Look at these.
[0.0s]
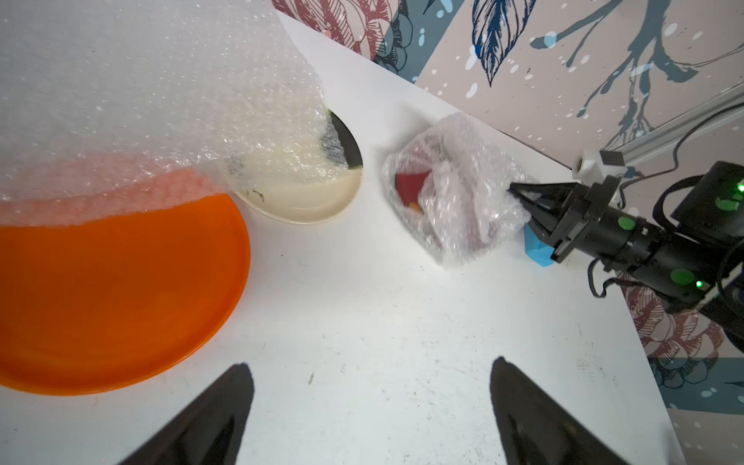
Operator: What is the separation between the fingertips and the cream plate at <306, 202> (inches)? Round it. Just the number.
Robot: 8
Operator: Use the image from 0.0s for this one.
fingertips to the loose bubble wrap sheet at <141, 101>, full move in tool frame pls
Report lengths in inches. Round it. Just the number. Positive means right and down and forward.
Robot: (-7, -3, 6)
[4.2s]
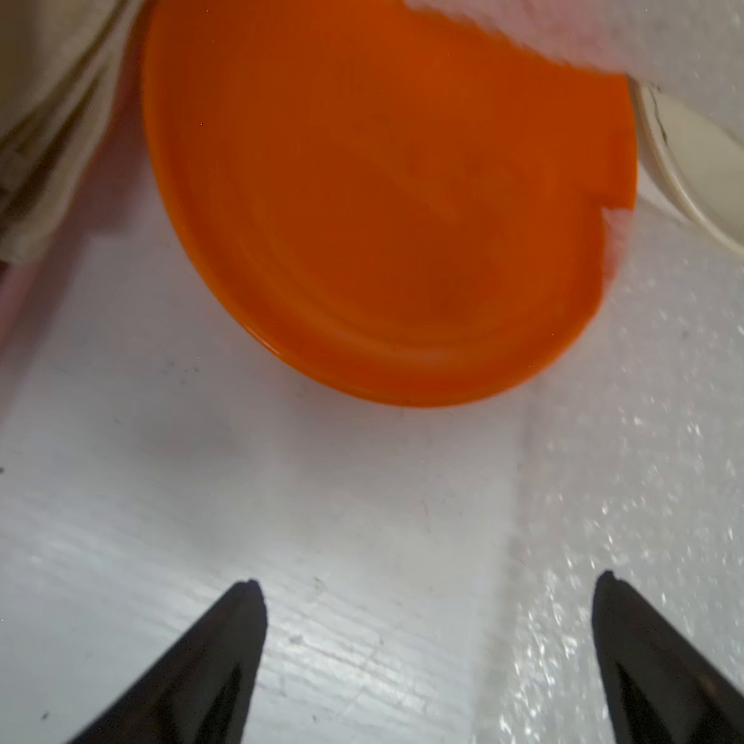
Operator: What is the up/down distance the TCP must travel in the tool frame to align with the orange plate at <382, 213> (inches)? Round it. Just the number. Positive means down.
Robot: -3
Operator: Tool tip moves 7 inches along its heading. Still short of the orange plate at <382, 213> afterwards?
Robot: no
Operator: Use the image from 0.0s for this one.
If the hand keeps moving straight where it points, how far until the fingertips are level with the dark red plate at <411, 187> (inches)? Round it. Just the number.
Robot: 10
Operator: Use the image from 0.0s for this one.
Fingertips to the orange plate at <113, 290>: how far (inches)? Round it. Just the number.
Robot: 7
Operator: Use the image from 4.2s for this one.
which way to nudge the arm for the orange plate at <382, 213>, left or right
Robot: left
